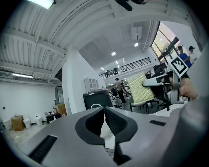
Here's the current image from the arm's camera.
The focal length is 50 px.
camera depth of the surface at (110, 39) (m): 3.82
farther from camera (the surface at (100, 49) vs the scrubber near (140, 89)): surface at (100, 49)
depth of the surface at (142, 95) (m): 0.17
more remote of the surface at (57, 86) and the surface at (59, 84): surface at (59, 84)
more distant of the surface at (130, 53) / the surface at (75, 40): surface at (130, 53)
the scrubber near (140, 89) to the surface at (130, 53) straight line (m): 7.53
